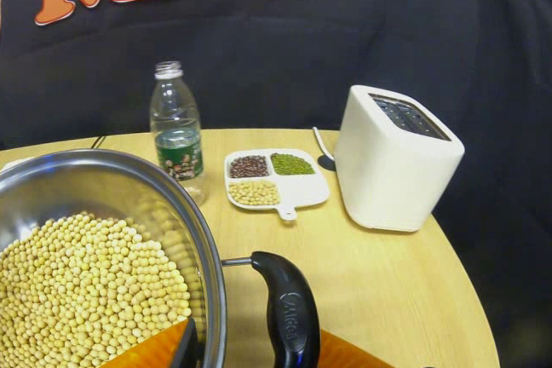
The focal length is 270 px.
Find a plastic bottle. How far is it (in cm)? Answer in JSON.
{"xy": [176, 130], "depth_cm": 28.8}
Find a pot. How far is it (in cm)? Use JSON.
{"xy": [74, 181], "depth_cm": 19.7}
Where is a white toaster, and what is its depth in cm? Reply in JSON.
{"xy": [393, 156], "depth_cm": 25.6}
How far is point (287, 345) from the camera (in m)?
0.096
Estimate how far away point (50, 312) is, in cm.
15.0
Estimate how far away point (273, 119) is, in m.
0.609
